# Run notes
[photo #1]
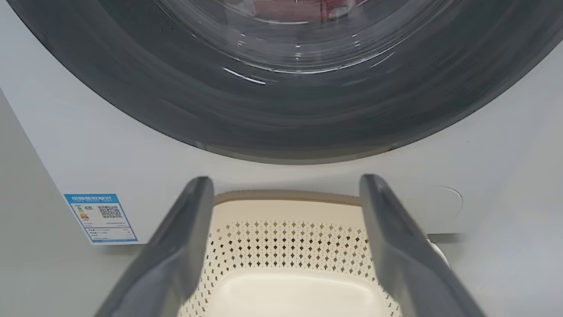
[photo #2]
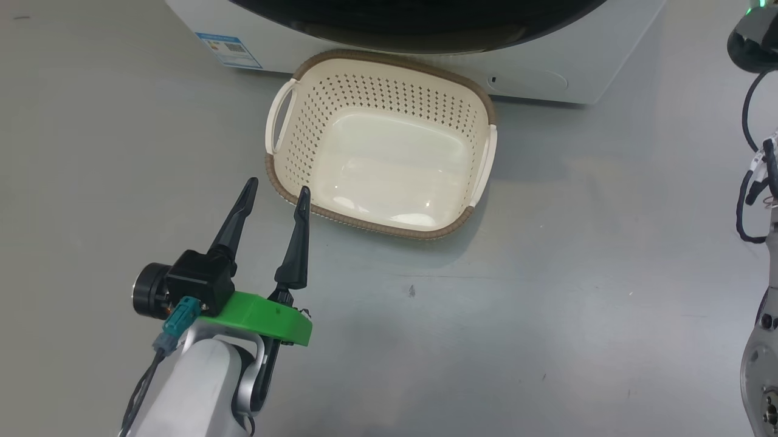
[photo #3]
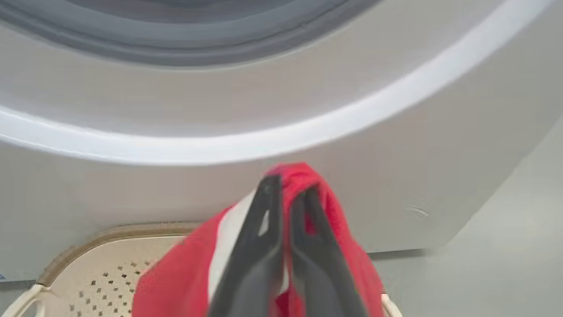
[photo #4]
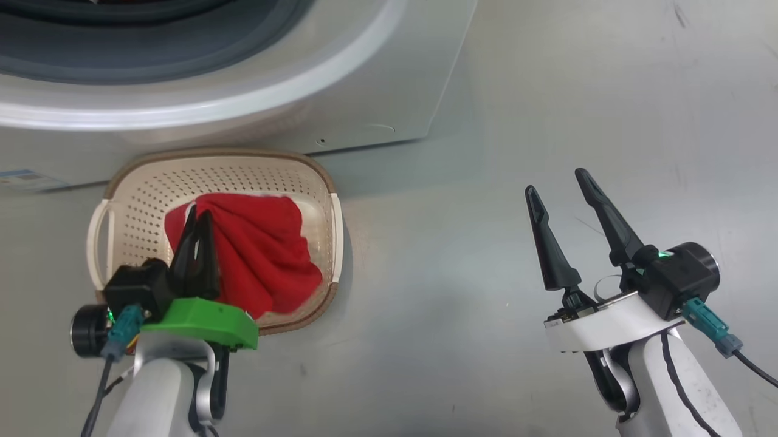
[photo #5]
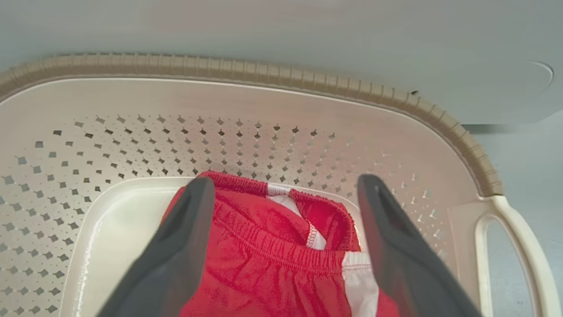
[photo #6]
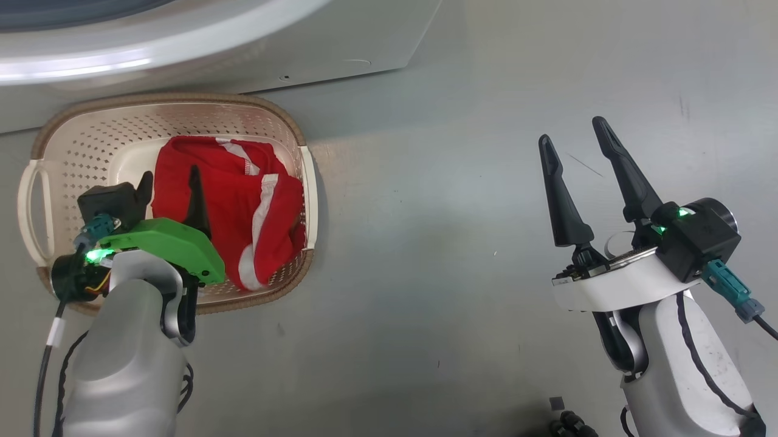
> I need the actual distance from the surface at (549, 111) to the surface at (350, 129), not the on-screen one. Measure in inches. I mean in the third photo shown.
The real-world distance between the surface at (549, 111) and the surface at (350, 129) is approximately 5.9 in.
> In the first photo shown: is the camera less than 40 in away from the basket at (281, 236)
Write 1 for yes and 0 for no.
1
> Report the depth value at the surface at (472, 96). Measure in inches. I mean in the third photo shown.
The distance between the lens and the surface at (472, 96) is 9.5 in.
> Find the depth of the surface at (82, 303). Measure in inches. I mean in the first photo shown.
The estimated depth of the surface at (82, 303) from the camera is 18.8 in.
